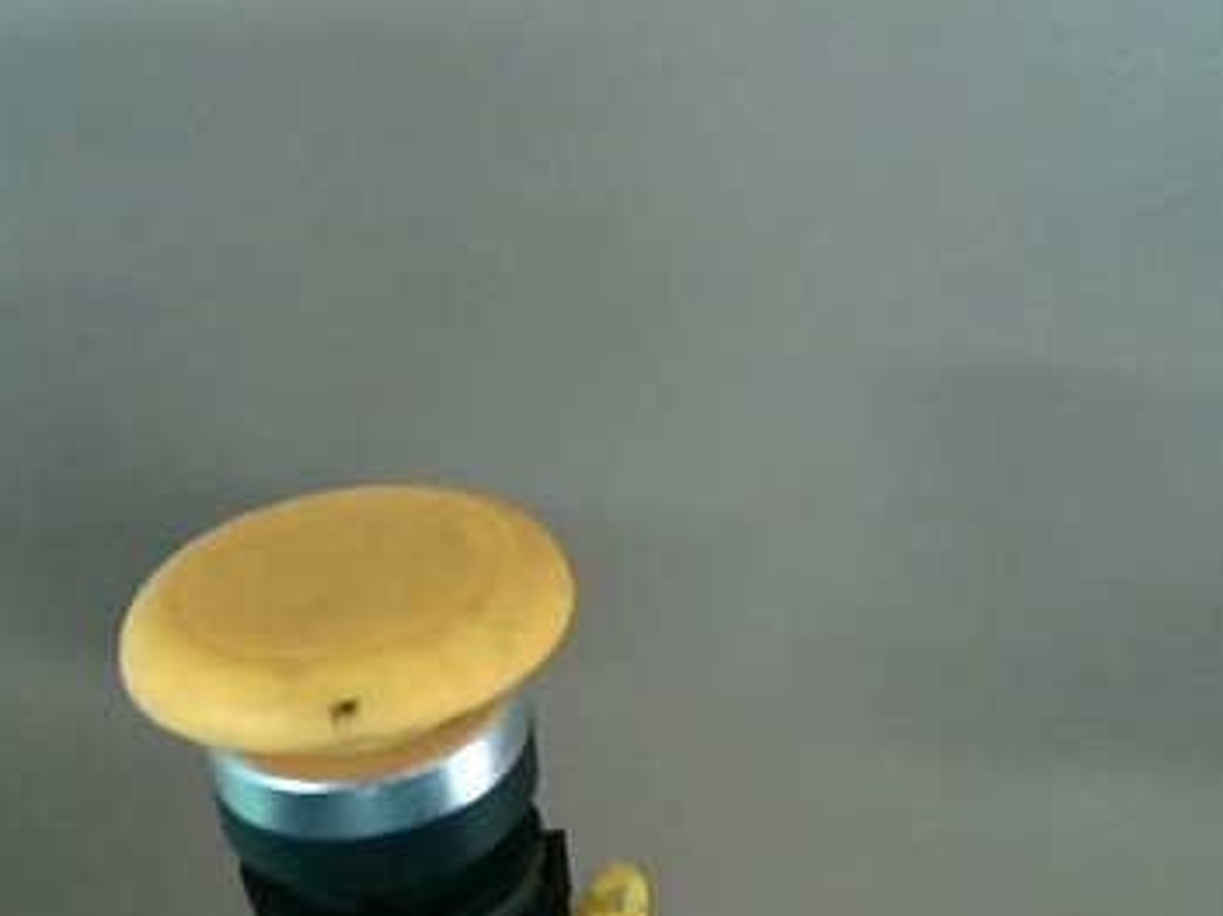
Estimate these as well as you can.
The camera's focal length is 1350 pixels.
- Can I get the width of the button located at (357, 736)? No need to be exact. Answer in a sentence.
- To fit around the button located at (357, 736), the fingers should spread 4 centimeters.
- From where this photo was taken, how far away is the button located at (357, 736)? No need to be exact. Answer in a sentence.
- The button located at (357, 736) sits 11 centimeters from the camera.
